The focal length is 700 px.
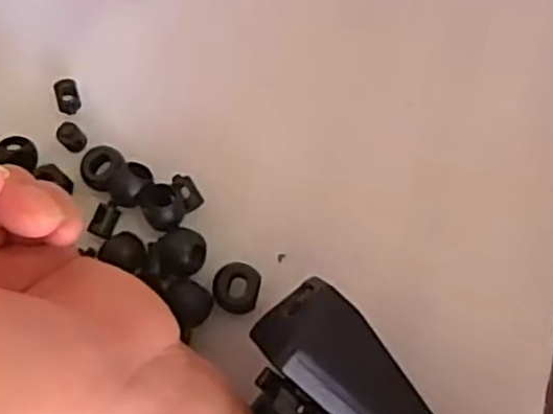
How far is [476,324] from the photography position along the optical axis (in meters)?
0.29

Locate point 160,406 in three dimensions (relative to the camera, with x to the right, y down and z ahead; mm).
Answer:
(-32, 53, 194)

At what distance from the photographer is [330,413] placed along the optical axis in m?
0.23

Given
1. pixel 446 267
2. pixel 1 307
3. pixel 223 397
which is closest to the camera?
pixel 1 307

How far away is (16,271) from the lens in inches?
9.09

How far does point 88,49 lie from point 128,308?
0.496ft

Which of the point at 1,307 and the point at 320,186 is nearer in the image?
the point at 1,307

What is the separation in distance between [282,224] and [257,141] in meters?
0.04

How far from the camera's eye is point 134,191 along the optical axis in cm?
28.6

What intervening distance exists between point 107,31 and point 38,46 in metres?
0.04

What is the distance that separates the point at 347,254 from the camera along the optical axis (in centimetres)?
29.5

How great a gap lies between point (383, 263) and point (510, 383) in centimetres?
5.9

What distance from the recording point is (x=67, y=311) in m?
0.20

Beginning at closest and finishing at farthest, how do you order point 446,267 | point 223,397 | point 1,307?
point 1,307
point 223,397
point 446,267

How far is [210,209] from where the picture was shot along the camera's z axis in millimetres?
298

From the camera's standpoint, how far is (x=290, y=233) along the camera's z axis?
29.7 cm

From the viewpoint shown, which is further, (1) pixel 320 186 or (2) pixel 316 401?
(1) pixel 320 186

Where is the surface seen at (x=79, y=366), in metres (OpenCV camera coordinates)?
(-0.052, 0.042, 0.186)

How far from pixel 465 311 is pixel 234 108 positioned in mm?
123

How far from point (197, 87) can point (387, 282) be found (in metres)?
0.12

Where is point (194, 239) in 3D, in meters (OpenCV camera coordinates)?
(-0.033, 0.013, 0.281)

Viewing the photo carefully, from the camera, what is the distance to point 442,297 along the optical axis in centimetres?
28.9

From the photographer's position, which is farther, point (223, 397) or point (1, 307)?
point (223, 397)
